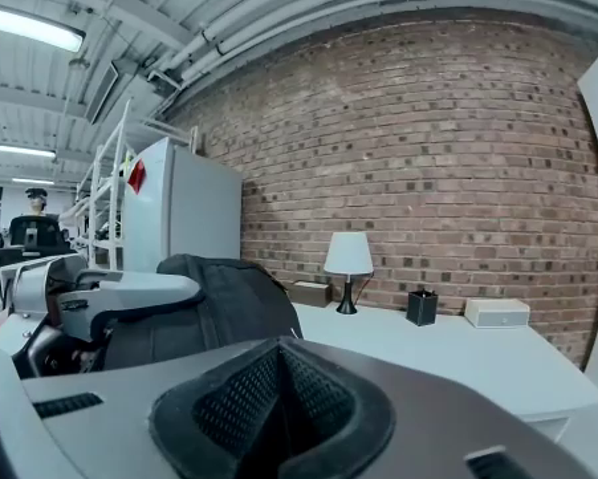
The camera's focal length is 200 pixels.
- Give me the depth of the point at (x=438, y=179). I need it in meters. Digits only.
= 0.821
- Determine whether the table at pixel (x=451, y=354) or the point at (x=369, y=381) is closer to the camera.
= point at (x=369, y=381)
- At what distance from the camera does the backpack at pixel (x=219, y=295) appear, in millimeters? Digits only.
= 161
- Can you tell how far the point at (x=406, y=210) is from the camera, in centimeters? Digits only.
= 88.9
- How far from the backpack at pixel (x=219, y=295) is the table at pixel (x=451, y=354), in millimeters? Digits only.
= 689
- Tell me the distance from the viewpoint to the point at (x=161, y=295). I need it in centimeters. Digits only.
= 12.6
